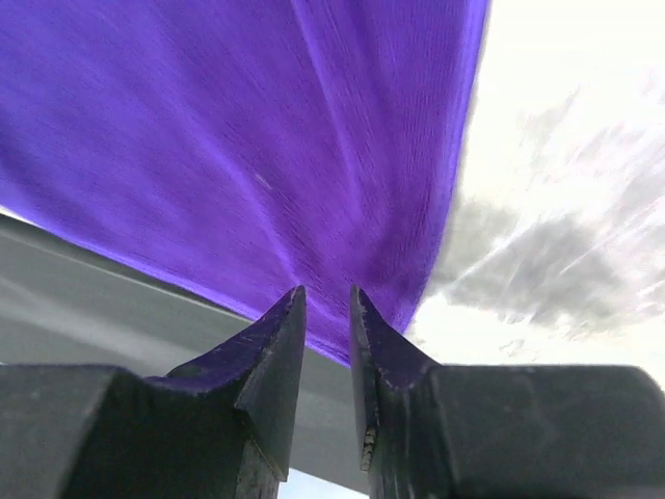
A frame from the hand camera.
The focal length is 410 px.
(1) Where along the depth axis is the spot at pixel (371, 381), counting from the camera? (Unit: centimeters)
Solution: 7.9 cm
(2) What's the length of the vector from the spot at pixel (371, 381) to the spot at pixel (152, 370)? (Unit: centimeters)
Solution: 21.7 cm
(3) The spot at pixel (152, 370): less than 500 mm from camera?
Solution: Yes
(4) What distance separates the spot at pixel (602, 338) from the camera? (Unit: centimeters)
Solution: 16.8 cm
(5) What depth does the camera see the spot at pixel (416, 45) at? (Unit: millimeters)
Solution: 129 mm
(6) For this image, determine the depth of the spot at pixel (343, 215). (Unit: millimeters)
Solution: 165 mm
